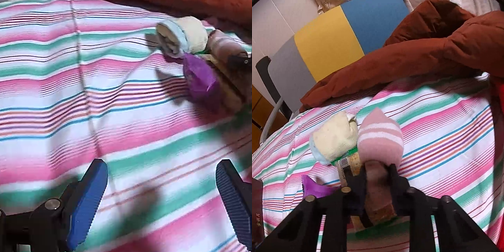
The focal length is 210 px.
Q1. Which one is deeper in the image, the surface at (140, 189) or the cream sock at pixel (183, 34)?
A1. The cream sock at pixel (183, 34)

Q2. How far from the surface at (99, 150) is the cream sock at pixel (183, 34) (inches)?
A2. 6.7 inches

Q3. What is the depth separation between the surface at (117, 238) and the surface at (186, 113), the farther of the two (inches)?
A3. 3.0 inches

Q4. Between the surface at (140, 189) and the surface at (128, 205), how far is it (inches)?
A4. 0.7 inches

